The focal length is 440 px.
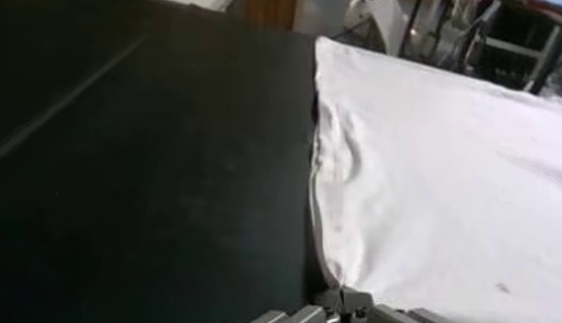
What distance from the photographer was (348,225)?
0.940 ft

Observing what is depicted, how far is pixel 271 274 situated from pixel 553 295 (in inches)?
7.34

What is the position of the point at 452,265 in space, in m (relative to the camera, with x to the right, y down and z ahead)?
(0.112, 0.067, 0.270)

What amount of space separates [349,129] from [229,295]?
0.735 ft

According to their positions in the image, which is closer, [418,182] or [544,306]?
[544,306]

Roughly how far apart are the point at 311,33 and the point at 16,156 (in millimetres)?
3662

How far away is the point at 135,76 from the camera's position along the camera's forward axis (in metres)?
0.414

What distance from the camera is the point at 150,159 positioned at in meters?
0.311

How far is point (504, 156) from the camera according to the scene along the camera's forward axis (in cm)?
42.1

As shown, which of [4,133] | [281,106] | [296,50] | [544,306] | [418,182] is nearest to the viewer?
[544,306]

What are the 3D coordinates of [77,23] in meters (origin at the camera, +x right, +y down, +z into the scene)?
(-0.213, -0.144, 0.491)

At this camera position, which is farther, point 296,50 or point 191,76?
point 296,50

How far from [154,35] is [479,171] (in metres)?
0.375

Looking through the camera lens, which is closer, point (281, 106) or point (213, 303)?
point (213, 303)

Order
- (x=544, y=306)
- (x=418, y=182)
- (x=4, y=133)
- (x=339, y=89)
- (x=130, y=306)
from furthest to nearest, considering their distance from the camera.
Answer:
(x=339, y=89) > (x=418, y=182) > (x=4, y=133) > (x=544, y=306) > (x=130, y=306)

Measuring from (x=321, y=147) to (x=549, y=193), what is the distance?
0.711ft

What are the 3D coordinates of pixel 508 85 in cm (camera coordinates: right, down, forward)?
(198.9, -66.6, 366.4)

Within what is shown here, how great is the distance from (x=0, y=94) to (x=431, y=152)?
354 millimetres

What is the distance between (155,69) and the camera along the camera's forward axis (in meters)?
0.436

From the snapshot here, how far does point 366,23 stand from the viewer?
370.1cm

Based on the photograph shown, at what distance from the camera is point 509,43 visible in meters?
3.747

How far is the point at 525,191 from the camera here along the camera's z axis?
1.221ft

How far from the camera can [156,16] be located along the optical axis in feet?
1.837
